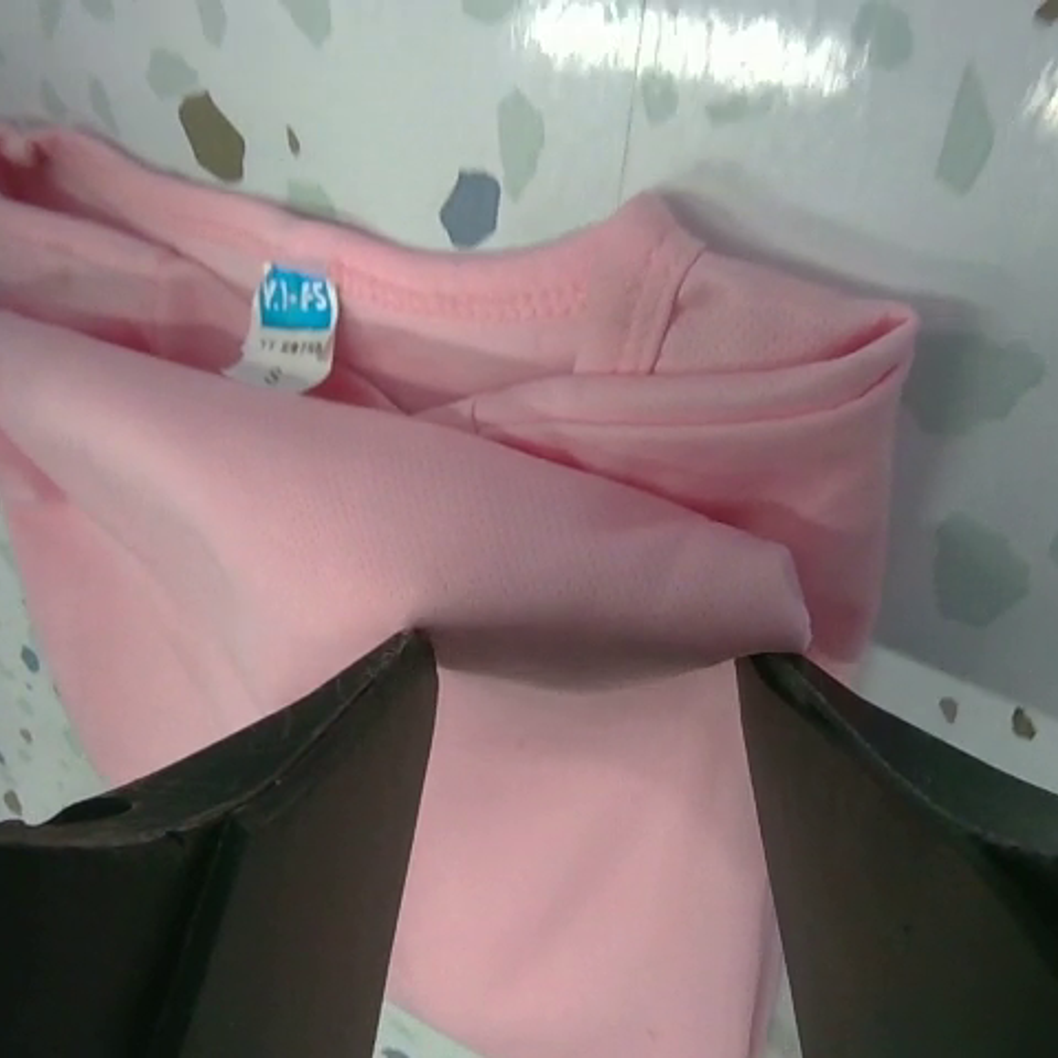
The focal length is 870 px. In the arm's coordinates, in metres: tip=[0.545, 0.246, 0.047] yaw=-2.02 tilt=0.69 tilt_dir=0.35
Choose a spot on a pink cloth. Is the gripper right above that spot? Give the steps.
Pink cloth: pixel (585, 457)
Spot straight below the gripper: (582, 646)
Error right in the image ≈ -0.007 m
Error up in the image ≈ 0.029 m
Image right, in the arm's axes = (cos(yaw), sin(yaw)) = (cos(-2.02), sin(-2.02)) = (-0.434, -0.901)
Image up, in the arm's axes = (-sin(yaw), cos(yaw)) = (0.901, -0.434)
Move = error right × image right + error up × image up = -0.007 × (-0.434, -0.901) + 0.029 × (0.901, -0.434) = (0.029, -0.006) m
Goal = tip + move = (0.545, 0.246) + (0.029, -0.006) = (0.574, 0.240) m
Distance to move = √(0.029² + (-0.006)²) = 0.030 m
Lined up (within 0.02 m)? 0.030 ≥ 0.02, so no
